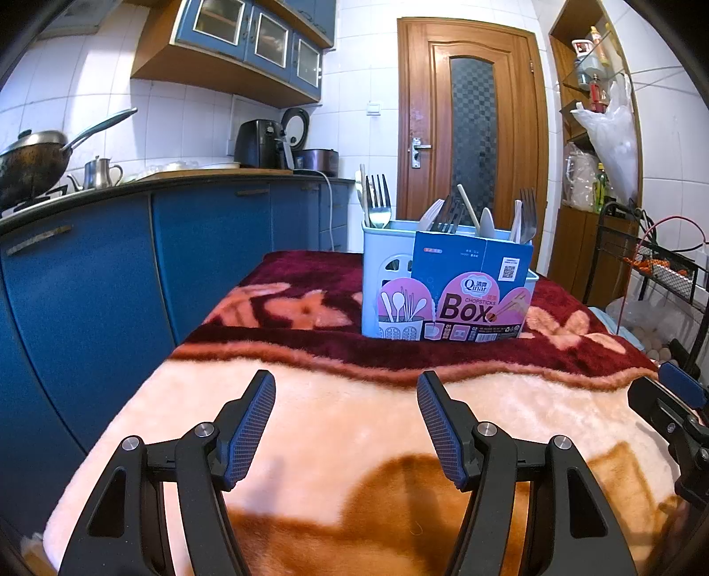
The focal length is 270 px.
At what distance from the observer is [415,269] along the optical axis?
0.763ft

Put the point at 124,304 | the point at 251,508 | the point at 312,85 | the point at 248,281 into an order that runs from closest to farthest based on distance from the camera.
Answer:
1. the point at 251,508
2. the point at 248,281
3. the point at 124,304
4. the point at 312,85

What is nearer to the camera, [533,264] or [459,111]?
[459,111]

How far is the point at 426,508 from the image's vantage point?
107mm

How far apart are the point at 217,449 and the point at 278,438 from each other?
0.093 meters

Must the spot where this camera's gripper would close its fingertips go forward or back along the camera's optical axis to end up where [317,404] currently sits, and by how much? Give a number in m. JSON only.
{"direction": "forward", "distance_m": 0.049}

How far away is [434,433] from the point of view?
0.092 meters

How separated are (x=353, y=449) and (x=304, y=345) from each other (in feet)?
0.393

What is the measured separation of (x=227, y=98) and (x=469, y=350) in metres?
1.552

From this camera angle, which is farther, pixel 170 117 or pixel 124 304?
pixel 170 117

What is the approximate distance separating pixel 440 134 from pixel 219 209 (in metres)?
1.201

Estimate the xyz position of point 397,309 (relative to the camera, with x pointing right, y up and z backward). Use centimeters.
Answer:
(4.5, -0.6, -25.1)

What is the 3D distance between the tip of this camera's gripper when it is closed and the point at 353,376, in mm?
80

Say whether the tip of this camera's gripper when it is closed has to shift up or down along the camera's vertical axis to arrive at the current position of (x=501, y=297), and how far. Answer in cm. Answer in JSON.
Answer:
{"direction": "up", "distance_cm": 4.1}

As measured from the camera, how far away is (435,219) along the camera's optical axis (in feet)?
0.756

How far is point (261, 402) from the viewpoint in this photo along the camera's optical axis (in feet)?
0.323

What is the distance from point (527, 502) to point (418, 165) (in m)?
1.524

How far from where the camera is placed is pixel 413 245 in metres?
0.224

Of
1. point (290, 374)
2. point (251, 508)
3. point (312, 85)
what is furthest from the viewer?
point (312, 85)

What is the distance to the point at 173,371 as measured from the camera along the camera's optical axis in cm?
19.9

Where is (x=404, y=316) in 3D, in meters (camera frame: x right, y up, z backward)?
(0.052, -0.012, -0.253)

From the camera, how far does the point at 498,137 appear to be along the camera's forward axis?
1.112 meters

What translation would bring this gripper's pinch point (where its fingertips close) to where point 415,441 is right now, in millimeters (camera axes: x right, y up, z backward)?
(41, -51, -20)

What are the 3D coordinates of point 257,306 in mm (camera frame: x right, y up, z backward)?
(-112, -4, -325)

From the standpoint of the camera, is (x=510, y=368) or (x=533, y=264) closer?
(x=510, y=368)

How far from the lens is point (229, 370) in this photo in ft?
0.685

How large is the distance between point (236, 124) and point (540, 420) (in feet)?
5.320
